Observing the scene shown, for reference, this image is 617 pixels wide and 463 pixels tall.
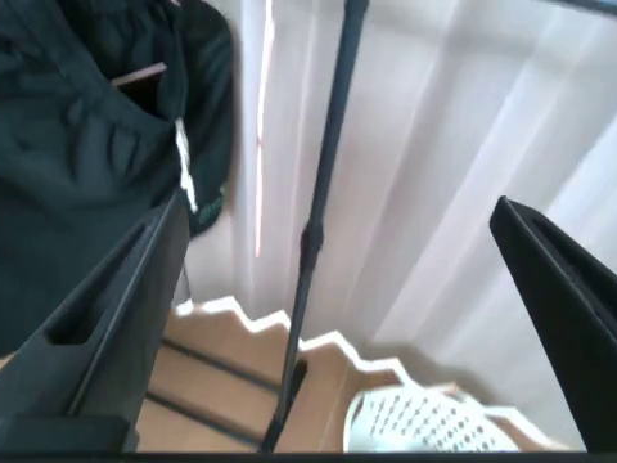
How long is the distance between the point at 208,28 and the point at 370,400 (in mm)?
825

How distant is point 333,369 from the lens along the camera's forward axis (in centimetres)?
131.1

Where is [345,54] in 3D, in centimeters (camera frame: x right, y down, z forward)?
(3.7, -17.8, 41.8)

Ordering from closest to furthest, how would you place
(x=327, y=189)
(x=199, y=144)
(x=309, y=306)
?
1. (x=327, y=189)
2. (x=199, y=144)
3. (x=309, y=306)

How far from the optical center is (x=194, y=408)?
3.862 feet

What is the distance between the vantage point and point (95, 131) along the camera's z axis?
20.65 inches

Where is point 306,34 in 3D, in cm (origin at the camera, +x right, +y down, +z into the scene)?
(-0.2, -32.8, 68.9)

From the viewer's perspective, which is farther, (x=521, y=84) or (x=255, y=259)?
(x=255, y=259)

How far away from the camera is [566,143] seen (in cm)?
63.9

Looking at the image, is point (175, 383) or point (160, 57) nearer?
point (160, 57)

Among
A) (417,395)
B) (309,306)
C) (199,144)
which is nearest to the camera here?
(199,144)

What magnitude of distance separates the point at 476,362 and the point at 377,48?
87.7 centimetres

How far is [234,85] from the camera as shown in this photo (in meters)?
0.825

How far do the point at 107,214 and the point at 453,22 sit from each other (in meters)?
0.575

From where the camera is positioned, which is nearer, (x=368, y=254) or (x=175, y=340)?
(x=368, y=254)

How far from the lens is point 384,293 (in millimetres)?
1077

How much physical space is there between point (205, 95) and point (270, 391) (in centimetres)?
90.5

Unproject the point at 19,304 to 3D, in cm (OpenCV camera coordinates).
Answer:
(-40.7, 10.3, 58.0)

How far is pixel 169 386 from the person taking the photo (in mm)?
1207

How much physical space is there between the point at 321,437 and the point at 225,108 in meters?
0.928

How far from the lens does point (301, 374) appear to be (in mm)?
1285

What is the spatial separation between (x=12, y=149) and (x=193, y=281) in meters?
0.955

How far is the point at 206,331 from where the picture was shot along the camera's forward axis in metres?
1.342
